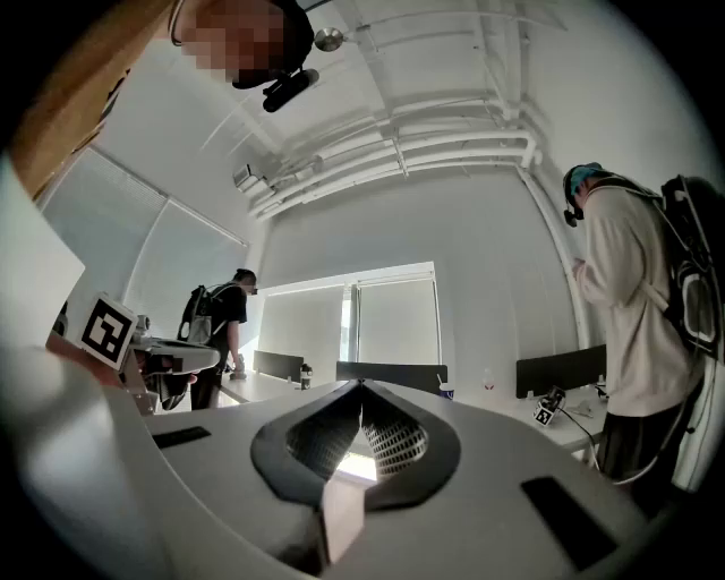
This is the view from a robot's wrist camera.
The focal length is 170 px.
From the camera's point of view, is pixel column 356, row 240 more than 80 cm away? True or false?
true
dist pixel column 398, row 247 to pixel column 227, row 266? (in centimeters)
197
Please report the distance between the lens and pixel column 389, row 265. (in centimeters)
143
Next, the distance between pixel column 389, row 265 and pixel column 451, row 233. (in centimeters)
61
